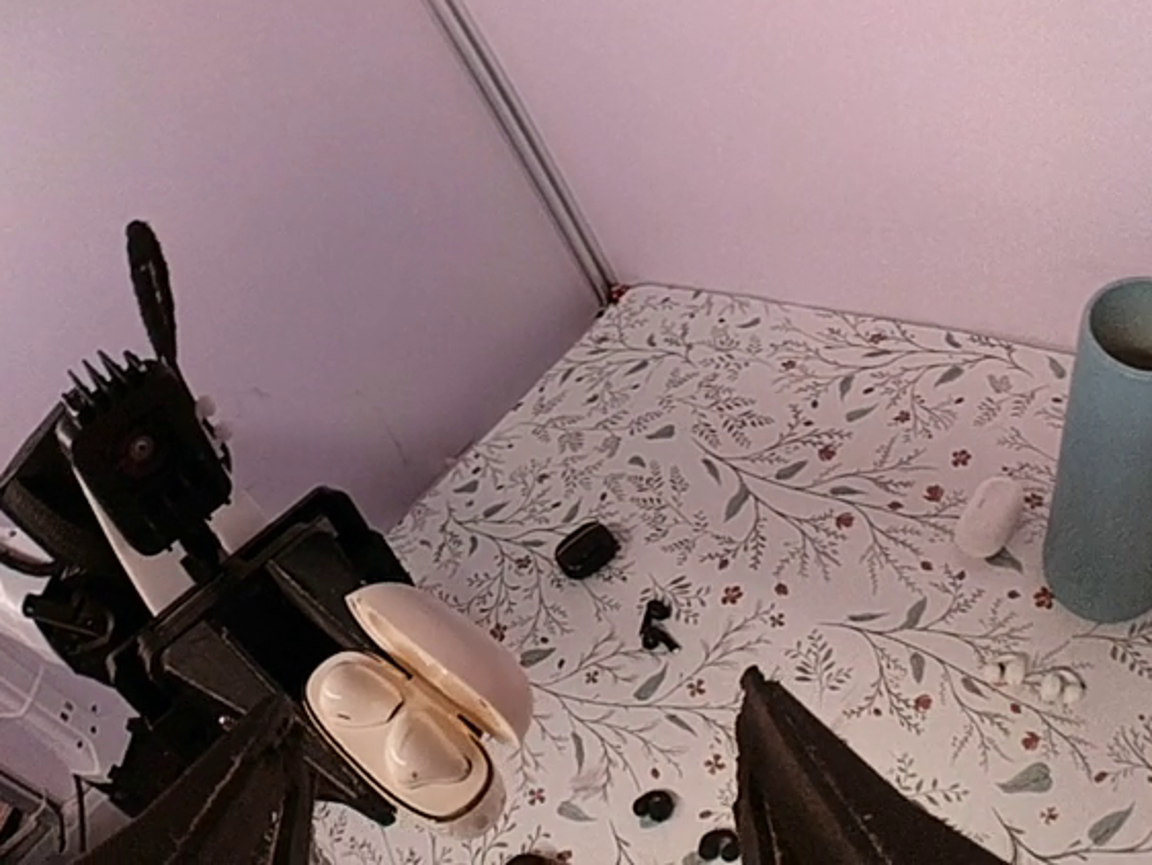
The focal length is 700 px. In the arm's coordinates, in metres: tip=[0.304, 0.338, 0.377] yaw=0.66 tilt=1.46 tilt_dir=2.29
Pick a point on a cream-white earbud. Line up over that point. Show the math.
Cream-white earbud: pixel (423, 757)
Spot straight below the gripper: below the image
Gap right in the image: about -0.036 m
Gap up in the image: about 0.014 m
Image right, in the arm's axes = (cos(yaw), sin(yaw)) = (cos(0.66), sin(0.66)) = (0.790, 0.613)
Image up, in the arm's axes = (-sin(yaw), cos(yaw)) = (-0.613, 0.790)
Move = gap right * image right + gap up * image up = -0.036 * (0.790, 0.613) + 0.014 * (-0.613, 0.790) = (-0.037, -0.011) m
Goal = tip + move = (0.304, 0.338) + (-0.037, -0.011) = (0.267, 0.327) m
Length of the move = sqrt((-0.037)^2 + (-0.011)^2) = 0.039 m
Already lined up (within 0.02 m)? 0.039 >= 0.02, so no
